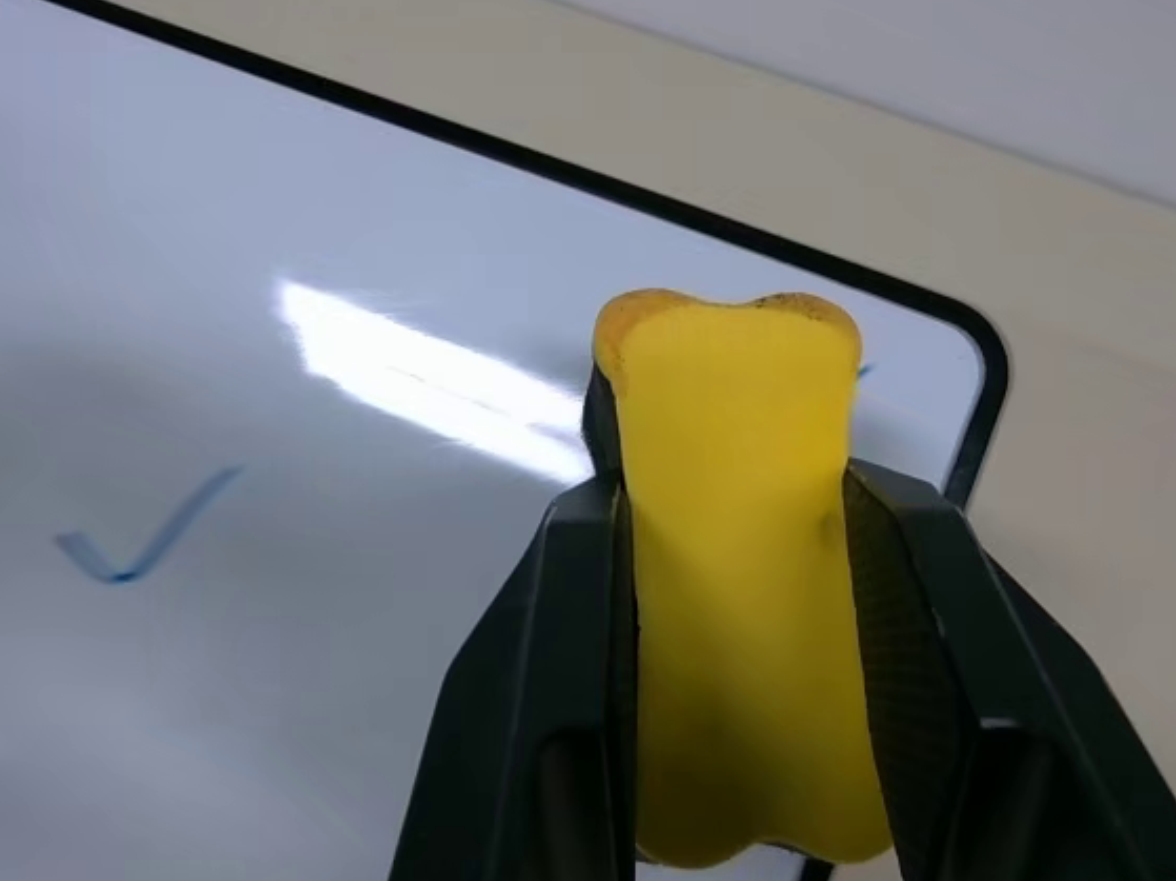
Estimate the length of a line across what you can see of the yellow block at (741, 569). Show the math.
True span ~ 6.1 cm
Edges: (726, 303), (758, 842)
Span in pixels = sqrt((758 - 726)**2 + (842 - 303)**2) = 540 px
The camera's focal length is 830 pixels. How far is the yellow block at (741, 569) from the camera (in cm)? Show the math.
Distance from the camera = focal length * true span / span in pixels = 830 * 6.1 / 540 = 9.4 cm
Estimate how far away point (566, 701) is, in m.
0.063
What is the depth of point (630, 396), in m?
0.099
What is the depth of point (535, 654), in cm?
6.5
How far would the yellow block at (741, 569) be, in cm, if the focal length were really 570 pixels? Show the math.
Distance from the camera = focal length * true span / span in pixels = 570 * 6.1 / 540 = 6.4 cm
